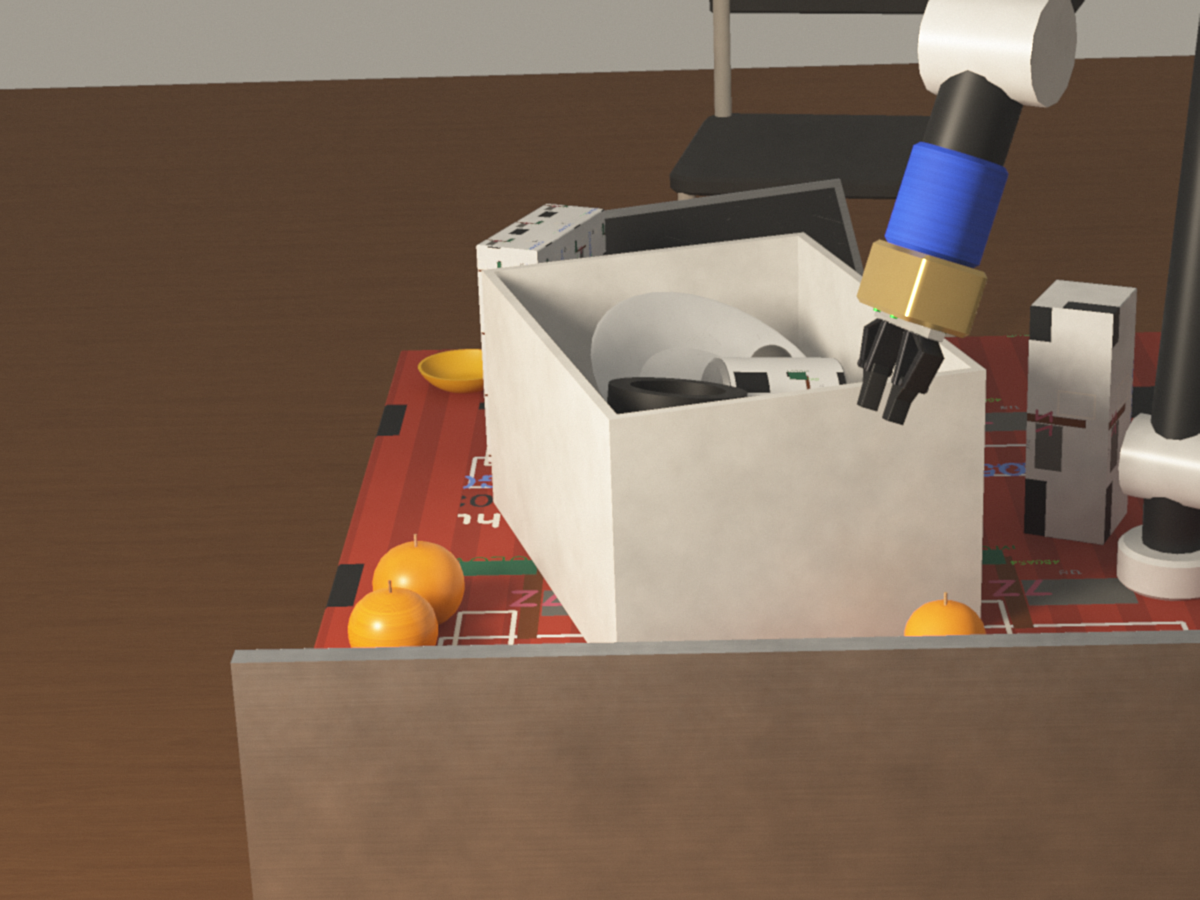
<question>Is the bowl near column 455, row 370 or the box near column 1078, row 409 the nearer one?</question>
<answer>The box</answer>
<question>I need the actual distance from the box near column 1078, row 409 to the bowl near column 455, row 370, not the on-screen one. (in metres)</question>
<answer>Roughly 0.74 metres</answer>
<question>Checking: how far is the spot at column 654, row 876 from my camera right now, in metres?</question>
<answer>Roughly 1.77 metres</answer>
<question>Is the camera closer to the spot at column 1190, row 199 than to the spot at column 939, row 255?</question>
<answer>No</answer>
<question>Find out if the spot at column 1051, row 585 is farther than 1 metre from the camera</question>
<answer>Yes</answer>
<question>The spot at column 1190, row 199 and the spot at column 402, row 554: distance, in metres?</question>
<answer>Roughly 0.68 metres</answer>
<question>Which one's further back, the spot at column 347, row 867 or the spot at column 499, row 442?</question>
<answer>The spot at column 499, row 442</answer>
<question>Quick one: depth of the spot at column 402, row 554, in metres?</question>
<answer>Roughly 2.03 metres</answer>
